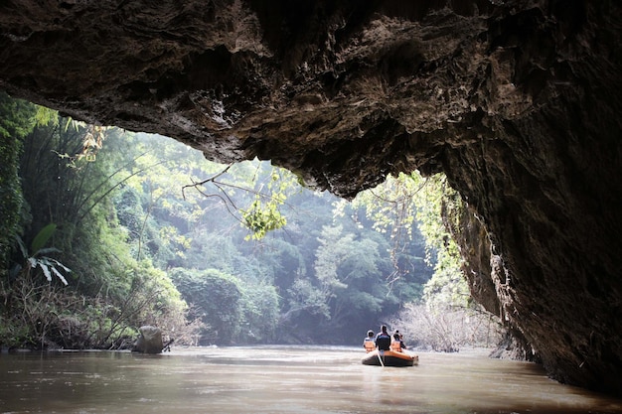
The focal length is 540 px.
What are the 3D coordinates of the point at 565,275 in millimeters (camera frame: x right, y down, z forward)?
(2801, 754, 5906)

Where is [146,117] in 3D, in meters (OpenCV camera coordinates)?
(-1.63, -0.89, 5.33)

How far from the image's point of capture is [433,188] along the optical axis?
35.9 feet

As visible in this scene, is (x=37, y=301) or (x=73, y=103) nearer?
(x=73, y=103)

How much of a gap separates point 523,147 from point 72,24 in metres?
4.16

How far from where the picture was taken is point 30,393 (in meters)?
5.54

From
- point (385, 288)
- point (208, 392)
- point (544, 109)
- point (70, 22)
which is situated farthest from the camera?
point (385, 288)

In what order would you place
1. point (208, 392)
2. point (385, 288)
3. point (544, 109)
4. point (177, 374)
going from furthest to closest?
point (385, 288)
point (177, 374)
point (208, 392)
point (544, 109)

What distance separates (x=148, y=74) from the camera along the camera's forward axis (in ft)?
15.3

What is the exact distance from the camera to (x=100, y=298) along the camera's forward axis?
1599 centimetres

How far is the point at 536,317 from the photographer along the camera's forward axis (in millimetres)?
7227

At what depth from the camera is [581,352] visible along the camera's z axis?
6961 millimetres

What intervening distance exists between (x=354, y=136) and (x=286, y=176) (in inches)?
161

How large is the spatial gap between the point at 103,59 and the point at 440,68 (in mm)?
2735

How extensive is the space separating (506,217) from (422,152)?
1289mm

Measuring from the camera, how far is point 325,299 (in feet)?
124

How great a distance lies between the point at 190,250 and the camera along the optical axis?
36562 mm

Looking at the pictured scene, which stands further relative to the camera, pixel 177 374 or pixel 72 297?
pixel 72 297

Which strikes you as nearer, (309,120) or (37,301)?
(309,120)

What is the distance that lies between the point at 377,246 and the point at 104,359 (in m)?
28.5

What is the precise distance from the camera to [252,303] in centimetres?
3438

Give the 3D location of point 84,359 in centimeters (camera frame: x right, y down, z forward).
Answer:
(-462, 313, 1099)

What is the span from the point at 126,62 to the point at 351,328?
34994 mm
